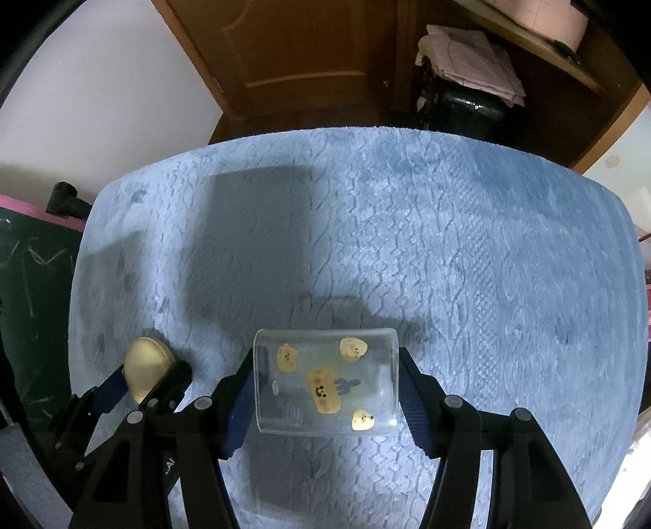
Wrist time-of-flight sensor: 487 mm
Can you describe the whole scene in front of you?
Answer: A clear rectangular plastic case decorated with yellow cartoon figures is between my two black gripper fingers, above a surface covered in light blue quilted fabric. Behind it is brown wooden furniture, with a folded pink cloth lying on a dark object. A dark green board with a pink edge is at the left.
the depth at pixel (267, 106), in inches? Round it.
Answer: The camera is 37 in from pixel (267, 106).
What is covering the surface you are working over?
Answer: It is covered with a light blue fabric that has a textured, quilted pattern.
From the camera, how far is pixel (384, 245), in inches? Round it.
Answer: 5 in.
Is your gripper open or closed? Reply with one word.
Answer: Open
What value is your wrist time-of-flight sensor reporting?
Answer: My wrist time-of-flight sensor is reporting 487 mm.
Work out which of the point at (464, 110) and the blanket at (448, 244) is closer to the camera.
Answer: That's the blanket.
